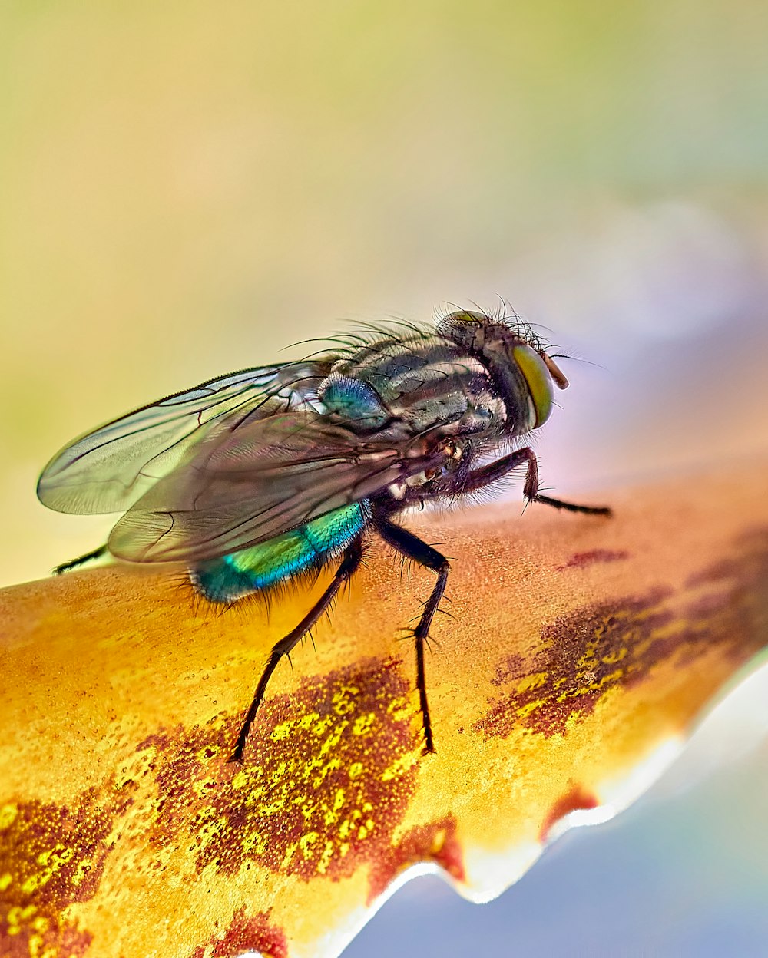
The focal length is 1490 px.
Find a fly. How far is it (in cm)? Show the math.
Pixel: (317, 464)
Opposite edges: (61, 568), (567, 384)
Apparent span = √((567 − 61)² + (568 − 384)²) = 538 px
True span ≈ 1.2 cm
Distance from the camera = focal length × true span ÷ apparent span = 1490 × 1.2 ÷ 538 = 3.3 cm
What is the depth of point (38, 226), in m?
0.038
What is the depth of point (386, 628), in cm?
2.5
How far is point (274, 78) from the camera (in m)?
0.039
